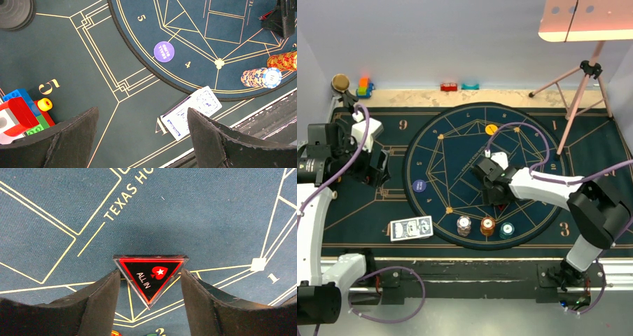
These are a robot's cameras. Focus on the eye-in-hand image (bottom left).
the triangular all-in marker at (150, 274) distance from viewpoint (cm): 14.5
